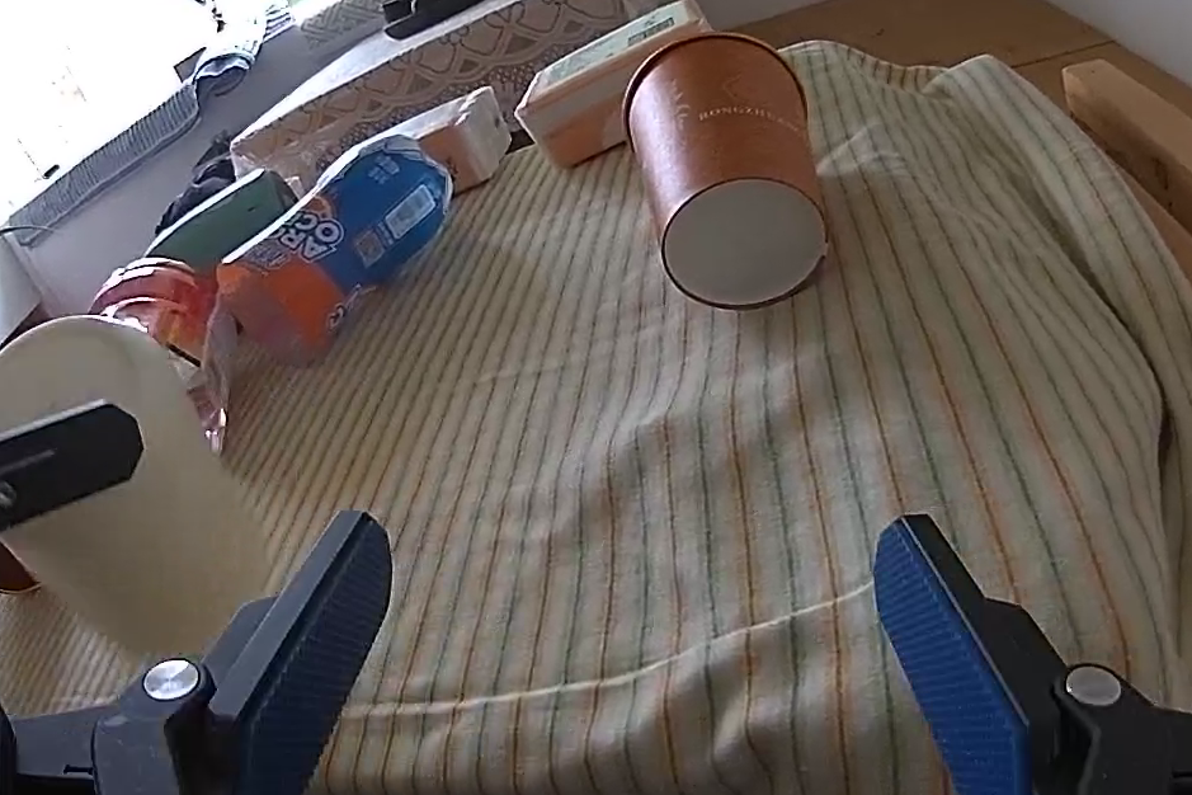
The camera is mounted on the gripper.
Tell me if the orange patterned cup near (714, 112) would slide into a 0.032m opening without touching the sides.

No.

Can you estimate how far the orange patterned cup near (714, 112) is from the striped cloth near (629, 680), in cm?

17.3cm.

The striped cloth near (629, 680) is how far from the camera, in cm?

16.1cm.

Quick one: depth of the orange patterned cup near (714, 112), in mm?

248mm.

